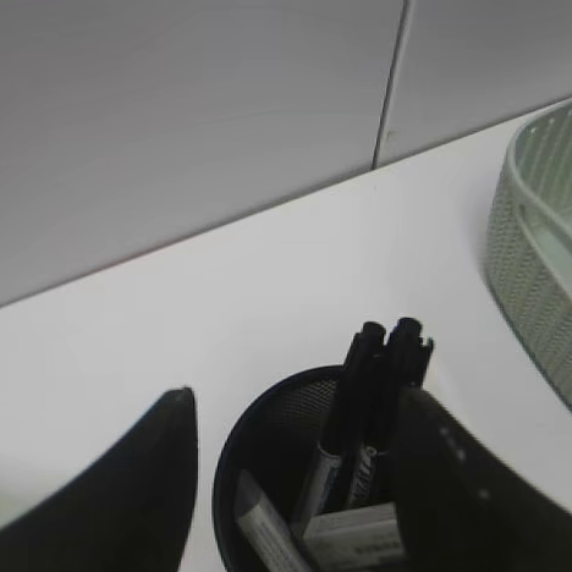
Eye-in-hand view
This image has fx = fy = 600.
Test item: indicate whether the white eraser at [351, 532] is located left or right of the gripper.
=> right
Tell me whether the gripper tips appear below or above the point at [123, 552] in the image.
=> above
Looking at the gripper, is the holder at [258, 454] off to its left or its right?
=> left
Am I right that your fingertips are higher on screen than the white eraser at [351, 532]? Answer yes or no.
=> yes
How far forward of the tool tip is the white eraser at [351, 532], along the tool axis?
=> around 49 millimeters
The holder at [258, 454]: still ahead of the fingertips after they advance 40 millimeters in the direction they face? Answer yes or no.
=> yes
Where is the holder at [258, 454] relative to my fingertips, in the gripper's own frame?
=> 11 millimeters to the left / 50 millimeters down / 62 millimeters forward
